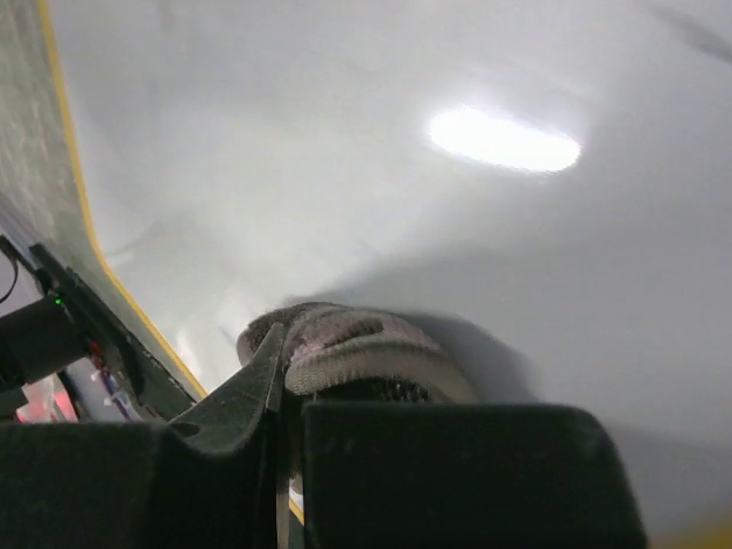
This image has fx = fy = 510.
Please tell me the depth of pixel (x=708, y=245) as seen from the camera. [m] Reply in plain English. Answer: Pixel (x=708, y=245) appears at a camera distance of 0.074 m.
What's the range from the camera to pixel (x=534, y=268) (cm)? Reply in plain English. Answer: The camera sees pixel (x=534, y=268) at a depth of 9.5 cm.
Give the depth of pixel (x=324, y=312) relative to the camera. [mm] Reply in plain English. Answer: Relative to the camera, pixel (x=324, y=312) sits at a depth of 141 mm.
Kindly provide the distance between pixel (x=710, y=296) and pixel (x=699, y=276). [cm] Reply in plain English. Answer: The vector from pixel (x=710, y=296) to pixel (x=699, y=276) has a length of 0.3 cm.
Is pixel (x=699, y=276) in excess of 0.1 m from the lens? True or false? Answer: false
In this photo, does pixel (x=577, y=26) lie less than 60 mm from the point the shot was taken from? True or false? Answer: false
